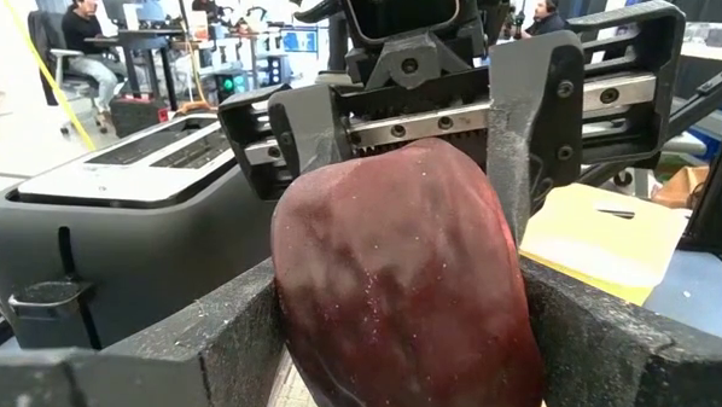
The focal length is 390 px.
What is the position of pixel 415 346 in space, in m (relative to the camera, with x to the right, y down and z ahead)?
(0.011, 0.028, 0.077)

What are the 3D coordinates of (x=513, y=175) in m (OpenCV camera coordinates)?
(0.042, -0.008, 0.107)

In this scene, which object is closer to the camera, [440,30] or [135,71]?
[440,30]

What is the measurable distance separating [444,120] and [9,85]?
5.494 m

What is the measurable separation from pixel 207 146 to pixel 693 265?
55.9 cm

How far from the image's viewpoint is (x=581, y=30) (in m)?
0.150

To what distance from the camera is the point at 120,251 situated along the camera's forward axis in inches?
7.29

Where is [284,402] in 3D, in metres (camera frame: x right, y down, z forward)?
(-0.057, 0.148, 0.288)

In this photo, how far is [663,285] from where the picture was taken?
428mm

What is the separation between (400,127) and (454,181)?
9.3cm

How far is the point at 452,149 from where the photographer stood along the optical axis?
0.089m

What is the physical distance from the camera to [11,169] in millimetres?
2991

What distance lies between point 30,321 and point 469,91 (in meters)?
0.250

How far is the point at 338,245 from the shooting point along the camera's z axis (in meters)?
0.083

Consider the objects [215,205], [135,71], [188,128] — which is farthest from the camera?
[135,71]

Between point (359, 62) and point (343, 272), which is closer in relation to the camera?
point (343, 272)

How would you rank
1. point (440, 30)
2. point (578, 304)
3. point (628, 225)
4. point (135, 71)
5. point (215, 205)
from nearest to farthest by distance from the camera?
point (578, 304) → point (440, 30) → point (215, 205) → point (628, 225) → point (135, 71)

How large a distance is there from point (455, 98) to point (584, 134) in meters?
0.055

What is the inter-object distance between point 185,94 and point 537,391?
4.301 m

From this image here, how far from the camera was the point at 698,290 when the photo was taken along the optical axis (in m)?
0.421

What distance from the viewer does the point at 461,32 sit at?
6.70 inches

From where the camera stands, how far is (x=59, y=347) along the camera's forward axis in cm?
21.1

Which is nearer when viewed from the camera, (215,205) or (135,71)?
(215,205)
